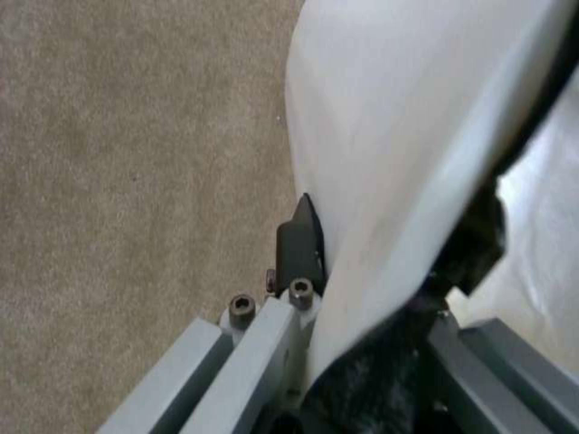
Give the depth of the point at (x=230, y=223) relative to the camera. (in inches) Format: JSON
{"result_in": 17.5}
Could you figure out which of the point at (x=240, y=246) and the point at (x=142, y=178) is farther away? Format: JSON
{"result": "point at (x=240, y=246)"}
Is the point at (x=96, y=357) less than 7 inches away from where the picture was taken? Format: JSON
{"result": false}
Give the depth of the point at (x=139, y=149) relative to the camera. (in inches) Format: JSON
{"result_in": 14.6}
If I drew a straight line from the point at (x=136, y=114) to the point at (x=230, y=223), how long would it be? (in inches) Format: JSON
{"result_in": 6.6}
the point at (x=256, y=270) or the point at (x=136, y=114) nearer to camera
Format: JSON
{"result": "point at (x=136, y=114)"}
